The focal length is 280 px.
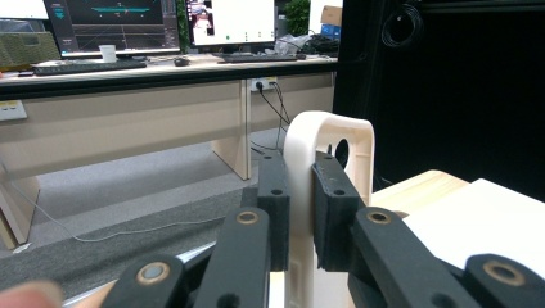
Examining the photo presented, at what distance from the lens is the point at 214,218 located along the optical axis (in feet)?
5.111

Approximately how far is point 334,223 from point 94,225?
1.732 metres

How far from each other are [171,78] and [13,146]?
0.904m

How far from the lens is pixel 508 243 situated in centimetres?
42.1

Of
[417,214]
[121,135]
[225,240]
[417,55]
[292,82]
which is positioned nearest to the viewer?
[225,240]

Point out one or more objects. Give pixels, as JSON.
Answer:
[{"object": "case", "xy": [334, 137]}]

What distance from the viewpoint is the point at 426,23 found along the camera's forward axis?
116.6cm

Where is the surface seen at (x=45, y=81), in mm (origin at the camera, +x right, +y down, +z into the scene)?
(-667, -215, 814)

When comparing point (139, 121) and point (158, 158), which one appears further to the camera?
point (158, 158)

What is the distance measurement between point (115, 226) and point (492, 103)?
5.922 feet

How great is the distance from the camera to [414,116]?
1311mm

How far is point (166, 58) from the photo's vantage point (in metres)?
1.652

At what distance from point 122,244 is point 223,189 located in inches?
26.13

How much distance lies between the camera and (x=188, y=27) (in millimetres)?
1685

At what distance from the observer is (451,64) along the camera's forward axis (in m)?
1.125

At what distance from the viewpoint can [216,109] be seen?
1.646 meters

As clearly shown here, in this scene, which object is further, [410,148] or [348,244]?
[410,148]

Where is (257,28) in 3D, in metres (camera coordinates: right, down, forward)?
(-0.100, -0.846, 1.871)
